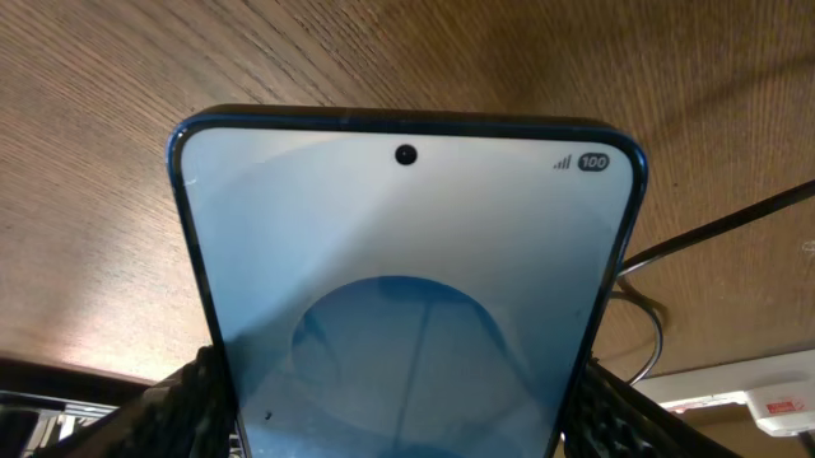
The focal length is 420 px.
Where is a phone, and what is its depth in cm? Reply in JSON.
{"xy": [405, 234], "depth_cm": 7.0}
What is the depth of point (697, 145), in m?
0.152
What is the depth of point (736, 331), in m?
0.315
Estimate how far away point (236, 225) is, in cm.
7.1
